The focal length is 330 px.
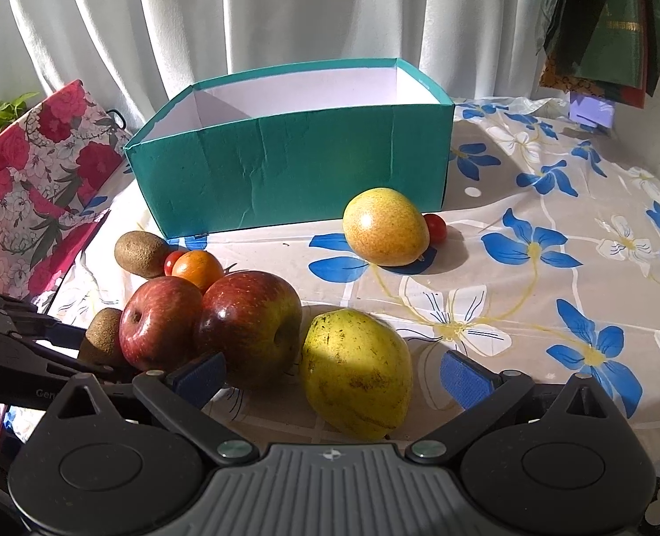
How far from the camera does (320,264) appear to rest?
0.882 feet

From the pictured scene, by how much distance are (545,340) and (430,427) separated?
0.110 m

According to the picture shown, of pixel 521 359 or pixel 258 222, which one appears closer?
pixel 521 359

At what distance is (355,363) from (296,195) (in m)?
0.178

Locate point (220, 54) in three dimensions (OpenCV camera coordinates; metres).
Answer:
(-0.192, -0.375, 0.465)

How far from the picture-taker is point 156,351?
0.174 m

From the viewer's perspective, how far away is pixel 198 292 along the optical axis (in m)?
0.201

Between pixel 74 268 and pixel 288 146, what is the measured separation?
281mm

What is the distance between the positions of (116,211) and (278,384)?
332 mm

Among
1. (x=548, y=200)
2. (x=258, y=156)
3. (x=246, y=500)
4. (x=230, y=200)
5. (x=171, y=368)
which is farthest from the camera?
(x=548, y=200)

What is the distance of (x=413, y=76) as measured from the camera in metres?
0.328

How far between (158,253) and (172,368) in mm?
119

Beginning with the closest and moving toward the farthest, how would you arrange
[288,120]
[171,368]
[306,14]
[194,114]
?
[171,368], [288,120], [194,114], [306,14]

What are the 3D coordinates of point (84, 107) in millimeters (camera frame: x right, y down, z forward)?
(-420, -277, 396)

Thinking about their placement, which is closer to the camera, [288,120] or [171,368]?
[171,368]

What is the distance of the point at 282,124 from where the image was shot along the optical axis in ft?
0.765

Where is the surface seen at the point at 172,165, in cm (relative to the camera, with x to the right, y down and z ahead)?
(-13.4, -8.8, 24.9)

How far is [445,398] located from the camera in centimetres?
18.4

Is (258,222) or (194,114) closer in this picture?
(258,222)

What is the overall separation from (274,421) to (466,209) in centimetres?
25.8

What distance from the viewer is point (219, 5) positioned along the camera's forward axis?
0.398 m

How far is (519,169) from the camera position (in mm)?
357

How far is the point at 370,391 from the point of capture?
145 mm
